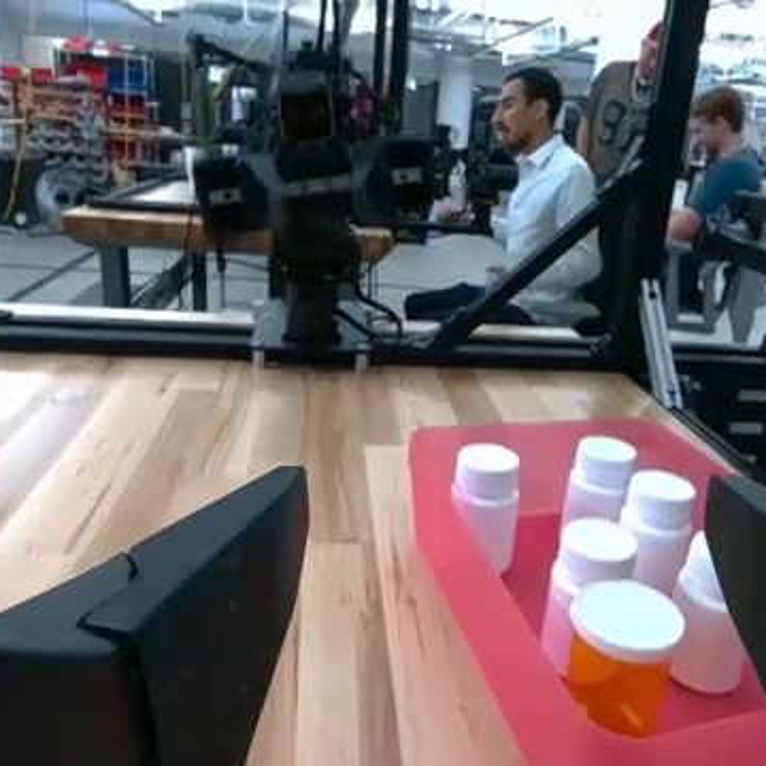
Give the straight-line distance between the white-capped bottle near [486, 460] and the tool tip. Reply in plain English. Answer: Distance from the fingertips to the white-capped bottle near [486, 460]: 29.5 centimeters.
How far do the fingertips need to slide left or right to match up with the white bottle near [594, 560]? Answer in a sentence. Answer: Lining my fingers up with the white bottle near [594, 560] takes a sideways move of 5.4 centimeters to the right.
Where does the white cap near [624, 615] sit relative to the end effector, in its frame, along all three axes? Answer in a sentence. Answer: From the current fingertip position, the white cap near [624, 615] is reached by moving 6.0 centimeters to the right, 13.2 centimeters down and 14.3 centimeters forward.
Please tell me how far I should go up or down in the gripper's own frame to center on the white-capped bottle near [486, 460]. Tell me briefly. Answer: Move the gripper 12.1 centimeters down.
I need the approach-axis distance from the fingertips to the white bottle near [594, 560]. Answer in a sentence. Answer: Moving straight along its axis, the tool tip reaches the level of the white bottle near [594, 560] after 18.0 centimeters.
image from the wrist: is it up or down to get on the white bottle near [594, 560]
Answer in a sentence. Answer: To be aimed dead at the white bottle near [594, 560], I should move in my camera view down.
